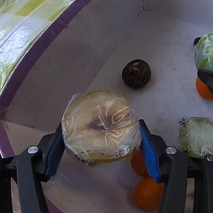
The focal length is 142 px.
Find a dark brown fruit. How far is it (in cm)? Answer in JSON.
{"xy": [136, 73], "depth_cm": 17.7}
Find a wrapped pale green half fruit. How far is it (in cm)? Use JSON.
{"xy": [202, 137], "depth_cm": 10.9}
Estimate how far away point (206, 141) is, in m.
0.104
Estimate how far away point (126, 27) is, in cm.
23.5
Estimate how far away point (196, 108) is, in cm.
15.8
